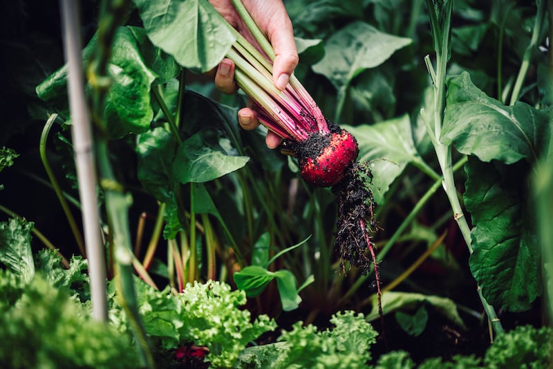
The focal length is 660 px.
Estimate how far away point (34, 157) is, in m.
0.718
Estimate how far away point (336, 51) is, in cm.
75.2
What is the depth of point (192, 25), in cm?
51.8
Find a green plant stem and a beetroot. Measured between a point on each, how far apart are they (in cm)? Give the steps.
Green plant stem: pixel (401, 230), depth ~ 66.4 cm
Beetroot: pixel (327, 158), depth ~ 56.8 cm
Difference across the image ~ 10.7 cm
Depth difference = 66.4 - 56.8 = 9.6 cm
Total distance = sqrt(difference across the image**2 + depth difference**2) = sqrt(10.7**2 + 9.6**2) = 14.4 cm
